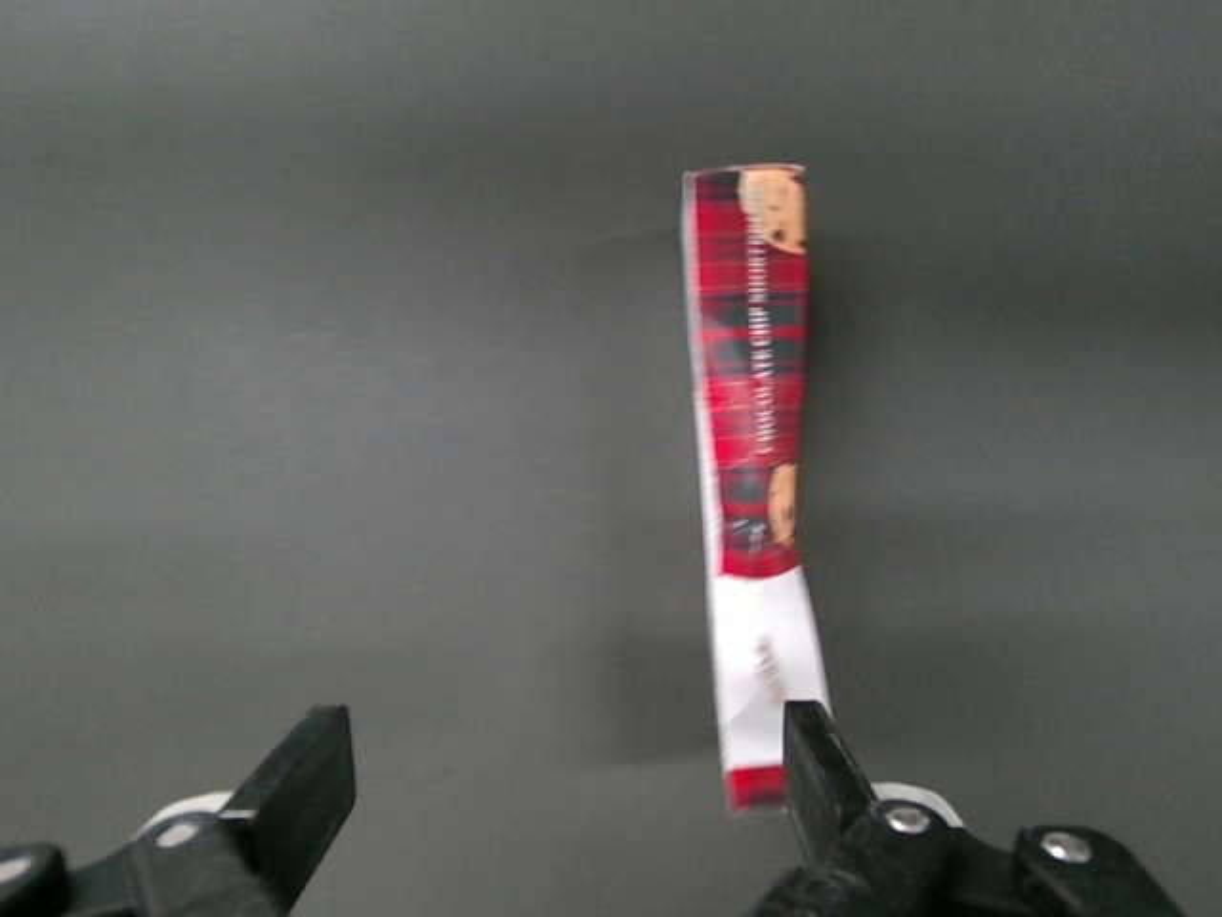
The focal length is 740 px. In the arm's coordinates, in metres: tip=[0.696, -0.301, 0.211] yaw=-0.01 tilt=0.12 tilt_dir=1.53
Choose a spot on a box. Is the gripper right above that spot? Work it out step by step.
Box: at (758, 478)
Going straight down, the gripper lands at: (588, 556)
Offset right in the image ~ 0.067 m
Offset up in the image ~ 0.043 m
Image right, in the arm's axes = (cos(yaw), sin(yaw)) = (cos(-0.01), sin(-0.01)) = (1.000, -0.010)
Image up, in the arm's axes = (-sin(yaw), cos(yaw)) = (0.010, 1.000)
Move = offset right * image right + offset up * image up = 0.067 * (1.000, -0.010) + 0.043 * (0.010, 1.000) = (0.067, 0.042) m
Goal = tip + move = (0.696, -0.301) + (0.067, 0.042) = (0.763, -0.259) m
Length of the move = sqrt(0.067**2 + 0.042**2) = 0.079 m
Lined up (within 0.02 m)? 0.079 >= 0.02, so no
